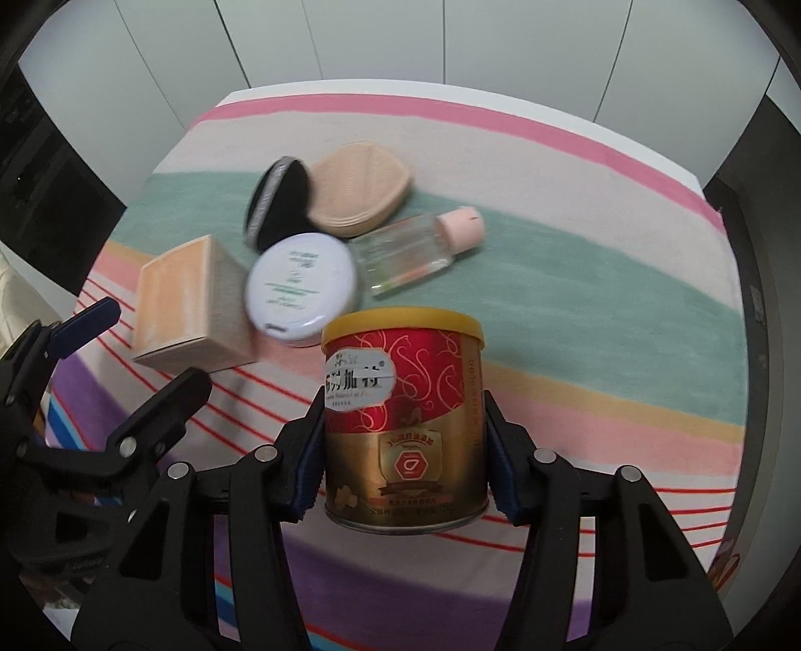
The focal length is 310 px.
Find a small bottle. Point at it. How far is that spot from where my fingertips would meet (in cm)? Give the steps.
Where the fingertips would meet: at (404, 400), depth ~ 12.9 cm
Small bottle: at (399, 254), depth ~ 14.4 cm
Forward = object depth - fingertip depth = 14.4 - 12.9 = 1.5 cm
Right of the fingertips ~ -0.2 cm
Down from the fingertips ~ -6.6 cm
Straight-line distance = sqrt(forward**2 + right**2 + down**2) = sqrt(1.5**2 + (-0.2)**2 + (-6.6)**2) = 6.8 cm
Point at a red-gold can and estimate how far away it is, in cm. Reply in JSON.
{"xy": [404, 396], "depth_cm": 7.6}
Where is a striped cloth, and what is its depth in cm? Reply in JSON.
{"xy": [602, 290], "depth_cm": 13.8}
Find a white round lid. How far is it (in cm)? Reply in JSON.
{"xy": [304, 281], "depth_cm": 13.3}
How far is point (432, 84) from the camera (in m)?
0.22
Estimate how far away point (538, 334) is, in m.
0.13
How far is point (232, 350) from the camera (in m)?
0.12
